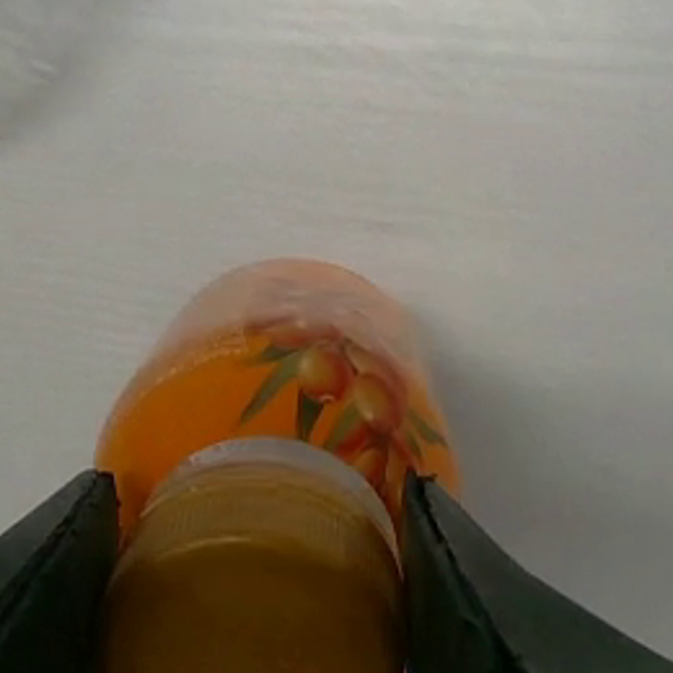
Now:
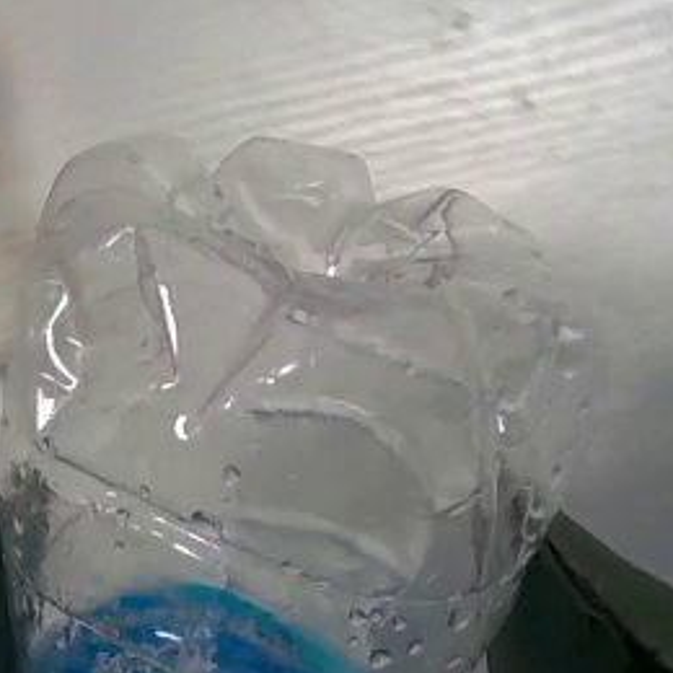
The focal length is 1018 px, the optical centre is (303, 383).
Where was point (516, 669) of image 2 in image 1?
on the gripper
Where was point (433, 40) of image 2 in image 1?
out of view
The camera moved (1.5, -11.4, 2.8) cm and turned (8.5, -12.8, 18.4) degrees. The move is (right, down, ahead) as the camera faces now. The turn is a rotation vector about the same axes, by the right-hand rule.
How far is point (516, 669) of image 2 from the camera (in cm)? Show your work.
Same point in image 1: it moves with the camera, so can't triangulate
Estimated depth ≈ 11.9 cm
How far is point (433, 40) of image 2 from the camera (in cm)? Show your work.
Same point in image 1: out of view, so can't triangulate
Estimated depth ≈ 22.4 cm
